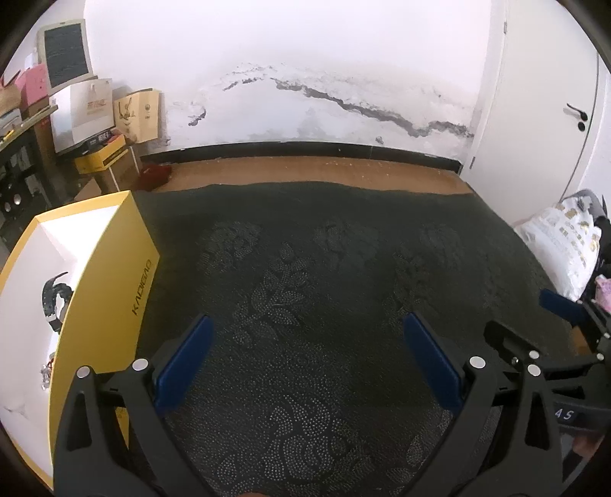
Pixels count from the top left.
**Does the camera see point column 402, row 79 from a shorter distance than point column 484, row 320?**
No.

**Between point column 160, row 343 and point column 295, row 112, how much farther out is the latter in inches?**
43.2

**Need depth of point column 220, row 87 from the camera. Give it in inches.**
43.6

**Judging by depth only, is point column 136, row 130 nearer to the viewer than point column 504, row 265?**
No.

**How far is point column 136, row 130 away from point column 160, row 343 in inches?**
58.1

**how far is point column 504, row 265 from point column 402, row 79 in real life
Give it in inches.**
55.4

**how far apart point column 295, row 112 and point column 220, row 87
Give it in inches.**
19.8

